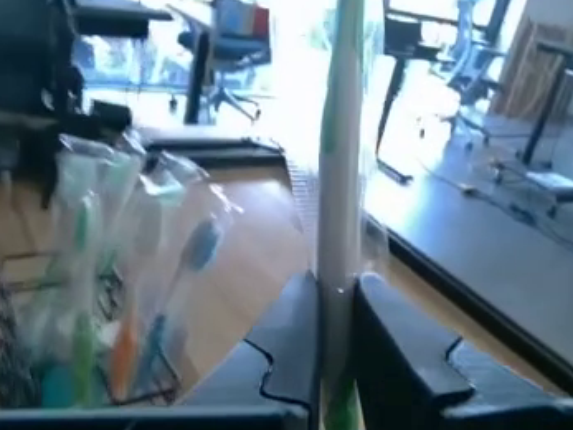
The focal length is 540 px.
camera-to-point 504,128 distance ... 4.35 m.
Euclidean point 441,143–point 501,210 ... 0.94 m.
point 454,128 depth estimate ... 4.32 m.
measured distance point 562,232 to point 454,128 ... 1.38 m.
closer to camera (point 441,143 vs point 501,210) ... Point 501,210.
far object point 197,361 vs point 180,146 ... Point 180,146.
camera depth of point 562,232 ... 3.25 m.
